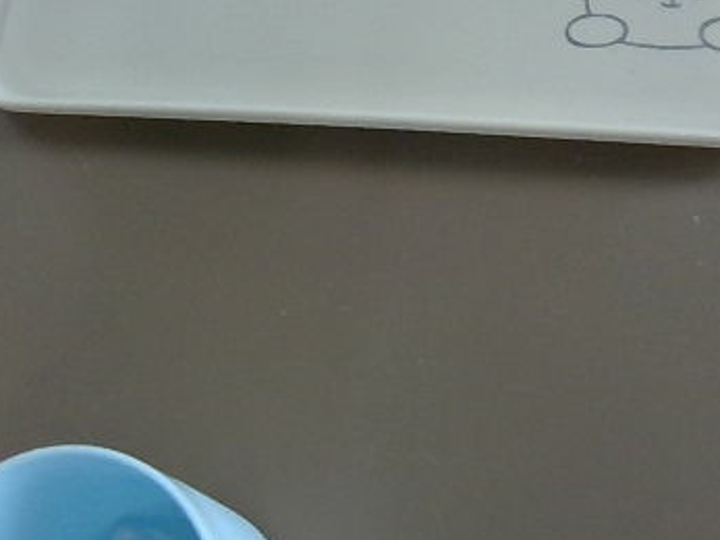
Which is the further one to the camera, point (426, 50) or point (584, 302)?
point (426, 50)

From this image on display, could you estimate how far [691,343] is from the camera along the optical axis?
0.903ft

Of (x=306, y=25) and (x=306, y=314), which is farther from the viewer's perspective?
(x=306, y=25)

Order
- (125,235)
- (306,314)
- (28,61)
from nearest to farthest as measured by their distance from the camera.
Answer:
(306,314), (125,235), (28,61)

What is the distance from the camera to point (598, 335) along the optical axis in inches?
11.07

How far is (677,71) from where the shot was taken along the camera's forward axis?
0.297 m

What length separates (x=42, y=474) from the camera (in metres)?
0.231

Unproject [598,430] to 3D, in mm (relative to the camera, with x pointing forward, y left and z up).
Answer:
(274, -68, -46)

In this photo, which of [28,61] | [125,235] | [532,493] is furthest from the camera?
[28,61]

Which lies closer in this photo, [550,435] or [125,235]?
[550,435]

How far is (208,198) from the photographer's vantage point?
1.048ft

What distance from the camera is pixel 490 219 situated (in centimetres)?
29.8

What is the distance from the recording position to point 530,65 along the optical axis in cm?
30.8

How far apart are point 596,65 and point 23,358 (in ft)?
0.681

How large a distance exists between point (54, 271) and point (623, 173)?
7.39 inches

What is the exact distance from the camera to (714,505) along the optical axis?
262 millimetres

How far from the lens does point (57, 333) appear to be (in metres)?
0.317

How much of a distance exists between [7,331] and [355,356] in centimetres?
11.8

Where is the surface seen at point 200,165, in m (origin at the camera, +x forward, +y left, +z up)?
(0.323, 0.054, 0.035)

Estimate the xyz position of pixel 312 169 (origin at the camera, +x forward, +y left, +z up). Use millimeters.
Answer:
(315, 16, 33)

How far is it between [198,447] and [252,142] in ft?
0.332

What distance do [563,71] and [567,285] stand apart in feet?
0.232

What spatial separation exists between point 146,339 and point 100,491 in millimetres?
69
